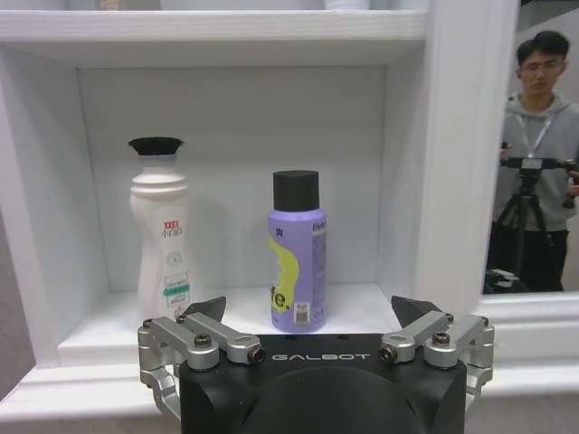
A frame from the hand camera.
distance from the black cap at (296, 189) to the purple bottle at (296, 221) is roughly 2.4 centimetres
The span of the black cap at (296, 189) from edge to edge is 3.3 centimetres.
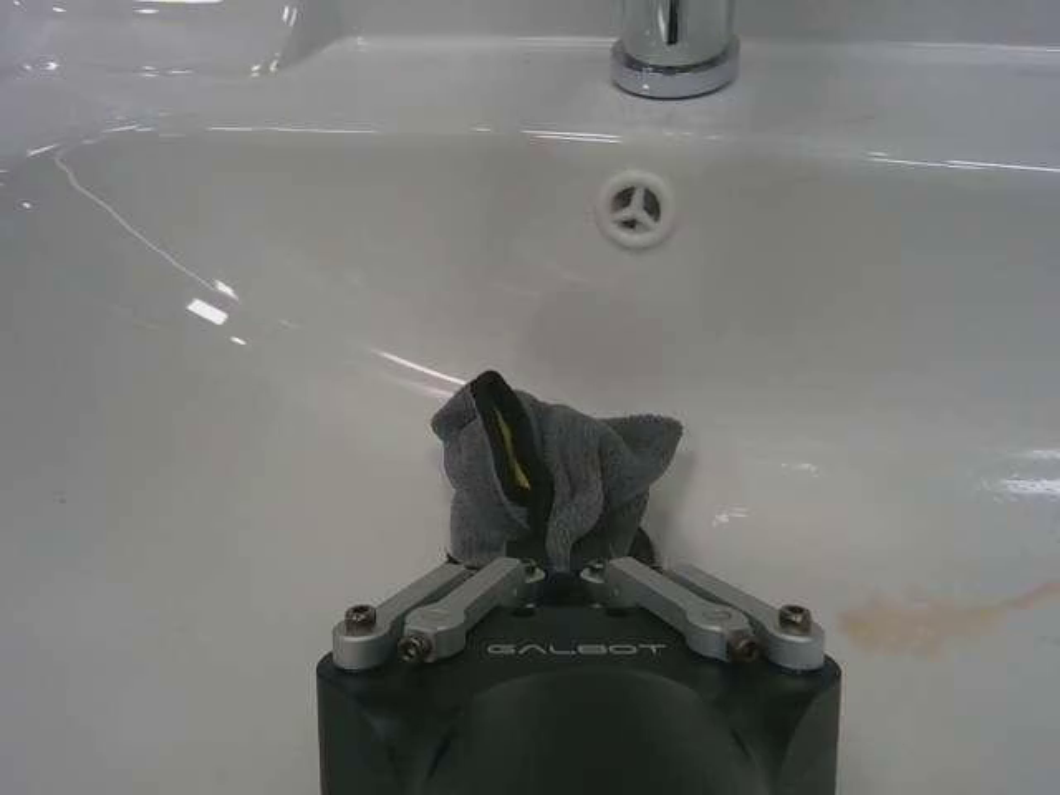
distance from the tap at (674, 50) to the drain at (635, 202) is roughly 6.2 centimetres
The span of the drain at (635, 202) from edge to edge is 2.8 centimetres.
